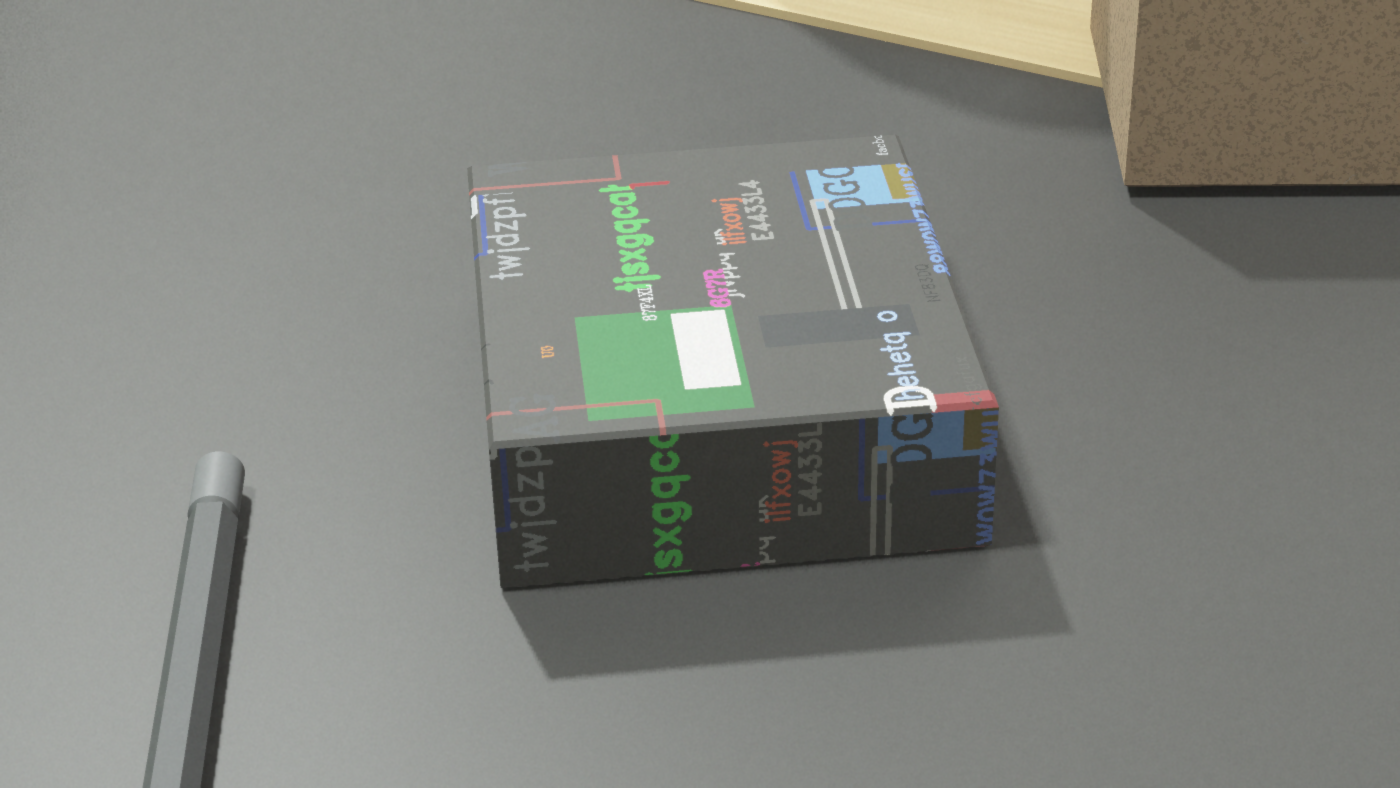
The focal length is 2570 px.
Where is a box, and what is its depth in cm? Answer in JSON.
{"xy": [724, 363], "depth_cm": 38.4}
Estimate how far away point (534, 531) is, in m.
0.377
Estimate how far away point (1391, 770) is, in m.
0.347
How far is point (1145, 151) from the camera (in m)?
0.469
